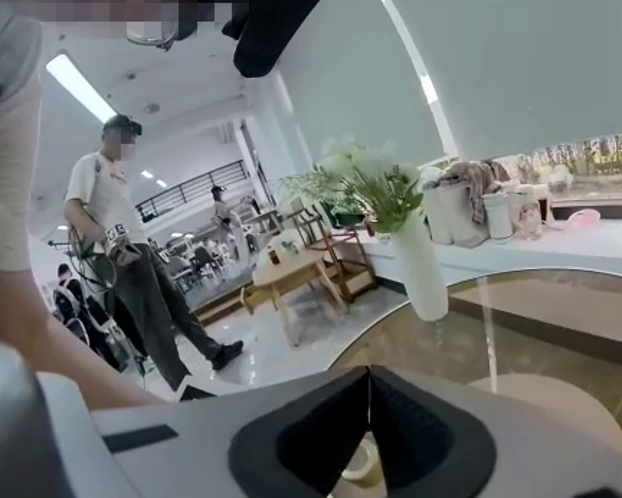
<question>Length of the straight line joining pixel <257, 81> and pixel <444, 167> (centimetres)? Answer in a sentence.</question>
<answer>In the real scene, pixel <257, 81> and pixel <444, 167> are separated by 272 cm, point to point.</answer>
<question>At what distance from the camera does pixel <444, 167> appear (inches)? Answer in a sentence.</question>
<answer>Measured from the camera, pixel <444, 167> is 34 in away.</answer>
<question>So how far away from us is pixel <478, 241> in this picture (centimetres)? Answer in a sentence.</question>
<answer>The range from the camera to pixel <478, 241> is 65 cm.</answer>
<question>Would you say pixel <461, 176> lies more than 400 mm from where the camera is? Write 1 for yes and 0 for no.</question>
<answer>1</answer>
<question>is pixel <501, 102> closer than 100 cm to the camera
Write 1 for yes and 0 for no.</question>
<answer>1</answer>
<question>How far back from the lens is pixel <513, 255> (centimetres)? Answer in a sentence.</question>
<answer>Pixel <513, 255> sits 50 cm from the camera.</answer>
